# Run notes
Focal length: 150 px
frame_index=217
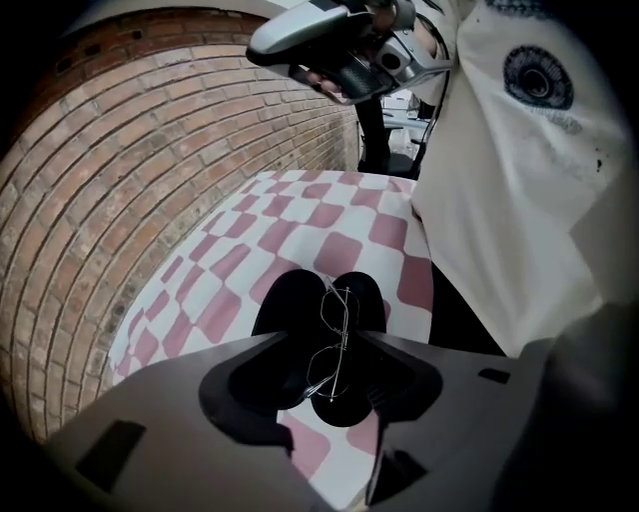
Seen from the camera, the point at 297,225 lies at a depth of 0.308m.
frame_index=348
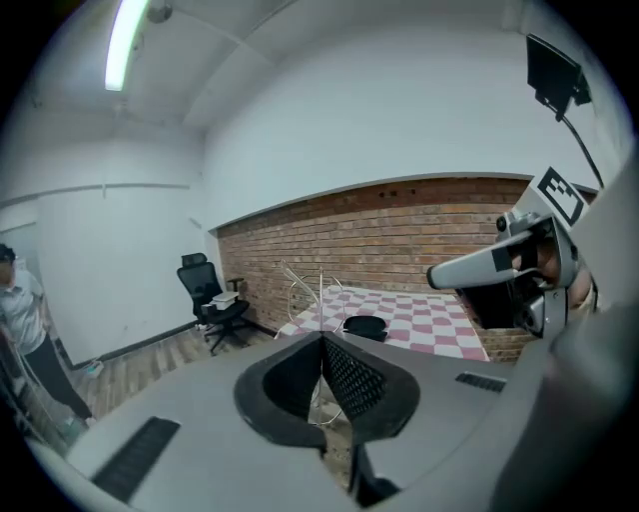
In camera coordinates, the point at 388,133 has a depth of 0.660m.
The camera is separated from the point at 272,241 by 1.430m.
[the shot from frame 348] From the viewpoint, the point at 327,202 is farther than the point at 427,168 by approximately 0.464m.
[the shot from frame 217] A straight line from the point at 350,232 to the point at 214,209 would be 0.462m long.
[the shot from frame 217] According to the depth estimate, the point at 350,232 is 0.272m from the camera.
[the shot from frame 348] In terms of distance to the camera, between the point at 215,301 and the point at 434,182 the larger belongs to the point at 215,301.
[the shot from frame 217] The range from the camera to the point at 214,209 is 0.441m.
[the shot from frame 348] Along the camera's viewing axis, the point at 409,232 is 0.832m out.
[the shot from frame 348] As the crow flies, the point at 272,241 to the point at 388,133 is 1.266m.
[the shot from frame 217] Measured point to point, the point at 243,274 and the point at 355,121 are 1.783m apart.
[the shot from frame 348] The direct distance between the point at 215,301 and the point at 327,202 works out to 1.660m.
